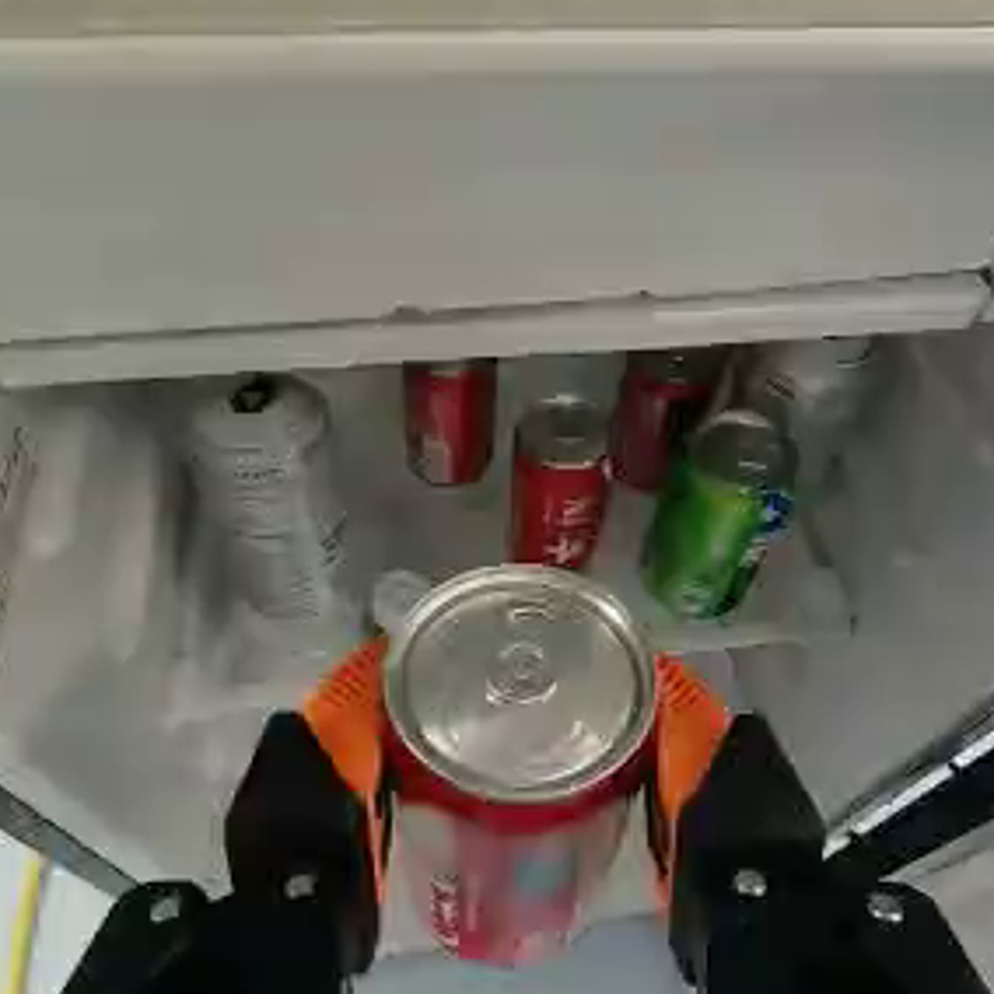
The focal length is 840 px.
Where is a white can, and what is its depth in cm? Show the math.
Position in the image: (257, 439)
Edges: (204, 511), (335, 489)
Size in pixels = sqrt((335 - 204)^2 + (511 - 489)^2) = 133 px
Actual size: about 6.0 cm
Distance = focal length * actual size / size in pixels = 840 * 6.0 / 133 = 37.9 cm
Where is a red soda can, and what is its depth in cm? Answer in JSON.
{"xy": [670, 386], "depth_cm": 47.3}
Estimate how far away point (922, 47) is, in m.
0.121
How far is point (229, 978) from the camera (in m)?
0.117
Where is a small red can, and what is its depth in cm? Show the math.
Position in the image: (561, 474)
Edges: (511, 478), (606, 483)
Size in pixels = sqrt((606 - 511)^2 + (483 - 478)^2) = 95 px
Actual size: about 5.0 cm
Distance = focal length * actual size / size in pixels = 840 * 5.0 / 95 = 44.2 cm
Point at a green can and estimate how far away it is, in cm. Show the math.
Position in the image: (722, 509)
Edges: (665, 487), (774, 542)
Size in pixels = sqrt((774 - 665)^2 + (542 - 487)^2) = 122 px
Actual size: about 6.2 cm
Distance = focal length * actual size / size in pixels = 840 * 6.2 / 122 = 42.7 cm
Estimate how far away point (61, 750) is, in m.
0.312
